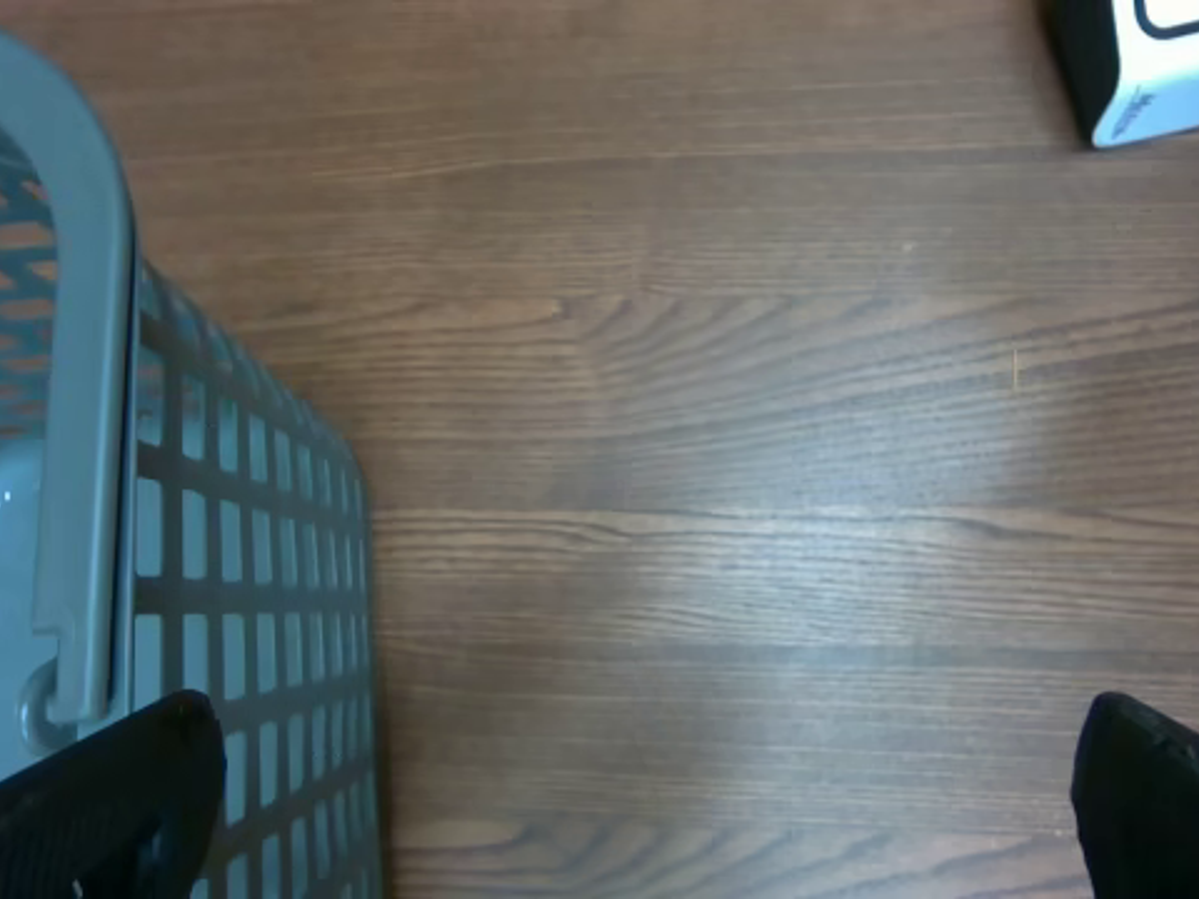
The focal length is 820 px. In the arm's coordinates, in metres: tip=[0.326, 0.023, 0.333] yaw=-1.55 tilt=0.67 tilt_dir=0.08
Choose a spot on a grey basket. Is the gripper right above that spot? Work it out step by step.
Grey basket: pixel (101, 495)
Going straight down, the gripper lands at: (661, 652)
Error right in the image ≈ -0.113 m
Error up in the image ≈ 0.037 m
Image right, in the arm's axes = (cos(yaw), sin(yaw)) = (cos(-1.55), sin(-1.55)) = (0.021, -1.000)
Image up, in the arm's axes = (-sin(yaw), cos(yaw)) = (1.000, 0.021)
Move = error right × image right + error up × image up = -0.113 × (0.021, -1.000) + 0.037 × (1.000, 0.021) = (0.035, 0.114) m
Goal = tip + move = (0.326, 0.023) + (0.035, 0.114) = (0.361, 0.137) m
Distance to move = √(0.035² + 0.114²) = 0.119 m
Lined up (within 0.02 m)? 0.119 ≥ 0.02, so no
